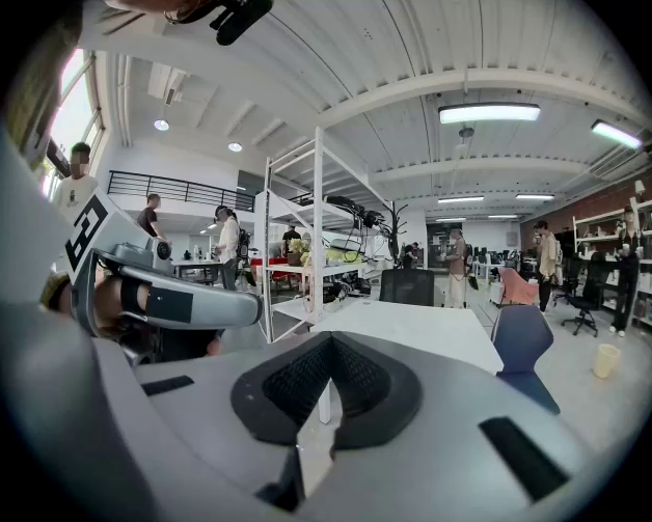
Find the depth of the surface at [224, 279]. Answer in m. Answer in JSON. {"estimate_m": 1.99}
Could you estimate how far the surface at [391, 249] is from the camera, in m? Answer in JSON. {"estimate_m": 1.85}
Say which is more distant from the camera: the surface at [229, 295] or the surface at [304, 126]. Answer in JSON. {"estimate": "surface at [304, 126]"}
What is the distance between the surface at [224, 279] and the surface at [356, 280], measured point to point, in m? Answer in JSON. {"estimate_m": 1.82}
